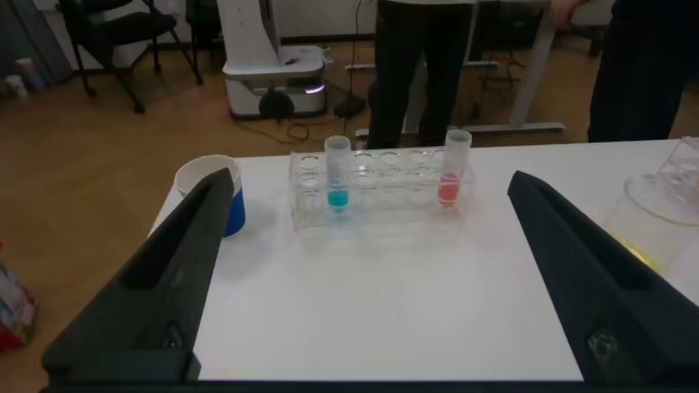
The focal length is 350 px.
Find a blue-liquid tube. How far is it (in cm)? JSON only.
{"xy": [339, 152], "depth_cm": 41.7}
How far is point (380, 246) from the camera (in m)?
0.45
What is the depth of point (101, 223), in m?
1.50
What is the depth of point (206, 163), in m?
0.44
